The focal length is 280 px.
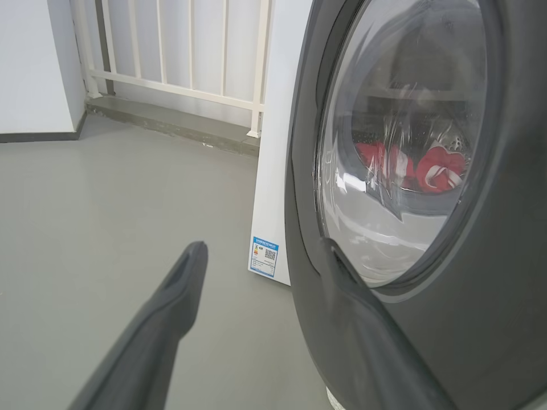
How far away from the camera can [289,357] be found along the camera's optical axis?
1.781 ft

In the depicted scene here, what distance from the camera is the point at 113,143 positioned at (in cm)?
125.9

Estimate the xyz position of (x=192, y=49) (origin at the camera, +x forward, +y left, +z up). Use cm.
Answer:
(113.8, 34.1, 65.4)

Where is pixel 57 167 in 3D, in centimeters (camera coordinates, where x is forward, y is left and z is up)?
(103.0, 82.5, 14.2)

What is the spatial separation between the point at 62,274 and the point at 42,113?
2.946 feet

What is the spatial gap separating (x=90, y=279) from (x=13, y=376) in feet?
0.735

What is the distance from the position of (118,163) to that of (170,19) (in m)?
0.631

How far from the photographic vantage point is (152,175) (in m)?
1.064

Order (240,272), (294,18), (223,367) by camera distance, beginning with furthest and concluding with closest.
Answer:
(240,272), (223,367), (294,18)

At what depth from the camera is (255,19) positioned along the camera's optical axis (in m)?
1.018

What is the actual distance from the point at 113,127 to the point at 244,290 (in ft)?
3.993

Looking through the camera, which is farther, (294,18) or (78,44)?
(78,44)

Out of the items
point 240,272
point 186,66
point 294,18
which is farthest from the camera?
point 186,66

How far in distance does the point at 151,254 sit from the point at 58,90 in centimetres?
92.2

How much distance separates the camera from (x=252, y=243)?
645mm

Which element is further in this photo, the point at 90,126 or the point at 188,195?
the point at 90,126

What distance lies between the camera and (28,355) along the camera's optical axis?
465 millimetres

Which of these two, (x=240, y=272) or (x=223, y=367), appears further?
(x=240, y=272)

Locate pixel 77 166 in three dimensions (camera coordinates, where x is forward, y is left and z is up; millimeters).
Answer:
(1057, 766, 149)

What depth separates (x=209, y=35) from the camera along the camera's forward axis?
1.089 meters

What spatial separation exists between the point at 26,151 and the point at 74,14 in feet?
2.132

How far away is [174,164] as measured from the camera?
3.755 ft

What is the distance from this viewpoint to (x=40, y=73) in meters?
1.058
